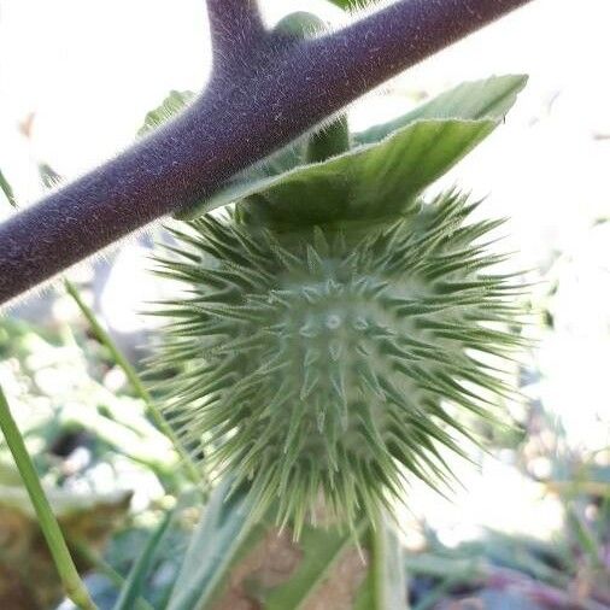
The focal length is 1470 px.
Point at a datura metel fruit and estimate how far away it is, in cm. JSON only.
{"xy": [340, 320], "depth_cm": 17.3}
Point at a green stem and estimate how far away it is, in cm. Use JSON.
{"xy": [132, 379], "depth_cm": 22.4}
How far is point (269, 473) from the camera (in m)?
0.182
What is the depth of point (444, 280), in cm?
18.0
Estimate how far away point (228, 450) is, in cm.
18.4
